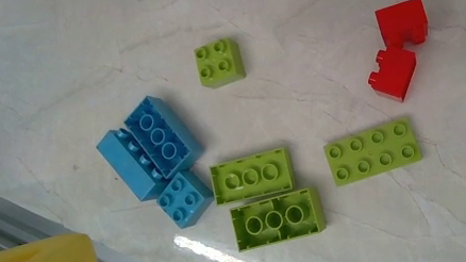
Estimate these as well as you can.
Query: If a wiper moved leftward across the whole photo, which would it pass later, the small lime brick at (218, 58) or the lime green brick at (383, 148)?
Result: The small lime brick.
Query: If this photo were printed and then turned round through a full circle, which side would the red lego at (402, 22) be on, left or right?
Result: Right.
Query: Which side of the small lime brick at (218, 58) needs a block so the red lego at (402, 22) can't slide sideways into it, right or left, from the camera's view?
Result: Right.
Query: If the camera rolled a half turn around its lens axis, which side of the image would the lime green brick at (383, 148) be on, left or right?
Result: Left.
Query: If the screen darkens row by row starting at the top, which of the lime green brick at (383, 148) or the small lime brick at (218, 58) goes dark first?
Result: The small lime brick.
